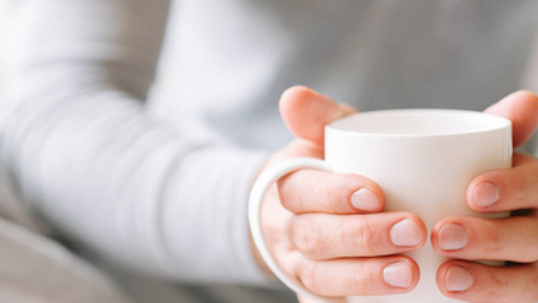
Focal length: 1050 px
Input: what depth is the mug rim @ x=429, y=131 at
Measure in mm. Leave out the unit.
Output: 501
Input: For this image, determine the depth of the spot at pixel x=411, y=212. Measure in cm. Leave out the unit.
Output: 44.5
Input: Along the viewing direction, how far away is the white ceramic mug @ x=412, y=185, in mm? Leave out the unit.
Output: 442
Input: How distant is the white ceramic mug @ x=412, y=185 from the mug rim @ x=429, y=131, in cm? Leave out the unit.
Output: 6.7
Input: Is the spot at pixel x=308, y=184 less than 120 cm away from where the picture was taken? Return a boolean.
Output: true
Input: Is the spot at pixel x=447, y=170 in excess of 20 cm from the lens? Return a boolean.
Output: true
